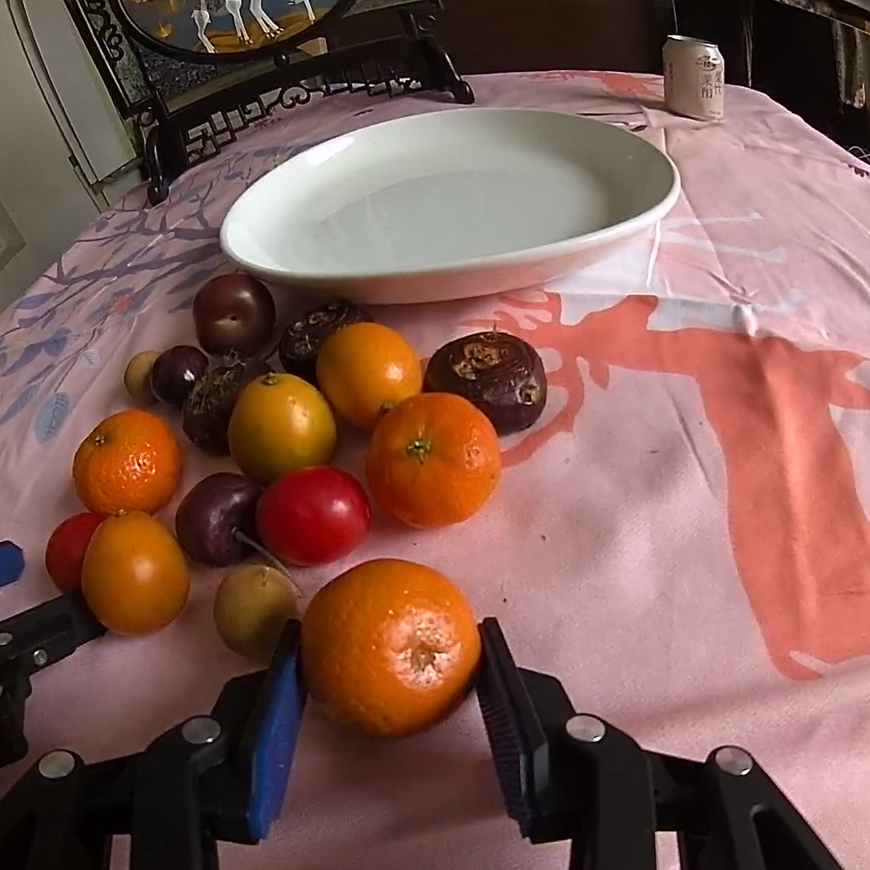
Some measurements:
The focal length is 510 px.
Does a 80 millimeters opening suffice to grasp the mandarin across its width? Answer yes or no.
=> Yes
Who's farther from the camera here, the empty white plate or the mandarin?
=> Given the empty white plate and the mandarin, the farther one from the lens is the empty white plate.
